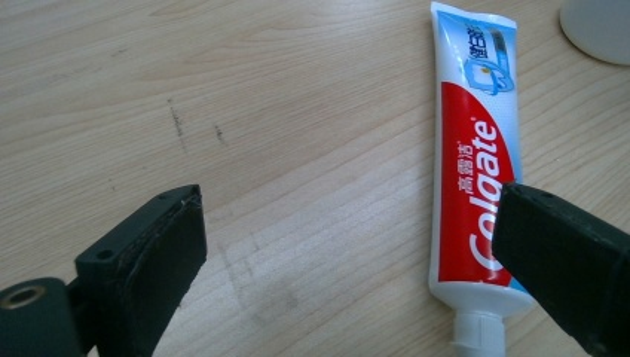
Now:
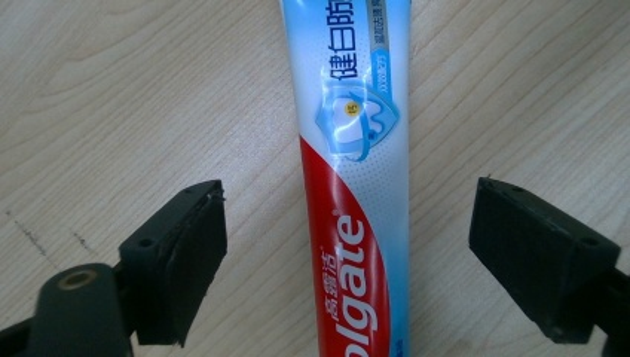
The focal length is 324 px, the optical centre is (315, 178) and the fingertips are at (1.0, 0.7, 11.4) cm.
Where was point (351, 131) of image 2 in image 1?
[485, 79]
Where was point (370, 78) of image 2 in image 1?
[496, 61]
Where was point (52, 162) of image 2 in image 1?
[226, 77]
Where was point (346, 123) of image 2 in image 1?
[481, 75]
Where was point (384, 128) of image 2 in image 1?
[506, 86]
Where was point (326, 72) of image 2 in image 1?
[467, 51]
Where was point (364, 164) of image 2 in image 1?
[495, 98]
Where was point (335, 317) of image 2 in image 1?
[469, 191]
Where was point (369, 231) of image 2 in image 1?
[500, 135]
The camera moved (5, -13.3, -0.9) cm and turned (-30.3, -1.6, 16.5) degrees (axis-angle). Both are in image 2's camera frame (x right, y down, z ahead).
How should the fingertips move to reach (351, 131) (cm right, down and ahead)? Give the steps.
Match in image 1: (485, 79)
Lens distortion: small
Without the rotation = (485, 79) rotated by (30.3, 1.6, -16.5) degrees = (497, -259)
Parallax in y = -259 - 131 = -390 px
Pixels from centre = -259 - 178 = -437 px
Depth = (focal length * move down - pixels from centre * move ahead) / parallax = (324 * (-13.3) - (-437) * (-0.9)) / (-390) = (-4309.2 - 393.3) / (-390) = -4702.5 / (-390) = 12.1 cm
Right of the camera = (x - centre x) * depth / focal length = (351 - 315) * 12.1 / 324 = 1.3 cm
Down from the camera = (y - centre y) * depth / focal length = (131 - 178) * 12.1 / 324 = -1.8 cm
Offset = (right, down, depth) - fingertips = (1.3, -1.8, 12.1) - (1.0, 0.7, 11.4) = (0.3, -2.5, 0.7) cm
Between the fingers? no
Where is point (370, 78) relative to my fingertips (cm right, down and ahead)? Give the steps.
Match in image 1: (496, 61)
Lens distortion: small
Without the rotation = (496, 61) rotated by (30.3, 1.6, -16.5) degrees = (515, -309)
Parallax in y = -309 - 78 = -387 px
Pixels from centre = -309 - 178 = -487 px
Depth = (focal length * move down - pixels from centre * move ahead) / parallax = (324 * (-13.3) - (-487) * (-0.9)) / (-387) = (-4309.2 - 438.3) / (-387) = -4747.5 / (-387) = 12.3 cm
Right of the camera = (x - centre x) * depth / focal length = (370 - 315) * 12.3 / 324 = 2.1 cm
Down from the camera = (y - centre y) * depth / focal length = (78 - 178) * 12.3 / 324 = -3.8 cm
Offset = (right, down, depth) - fingertips = (2.1, -3.8, 12.3) - (1.0, 0.7, 11.4) = (1.1, -4.5, 0.9) cm
Between the fingers? no
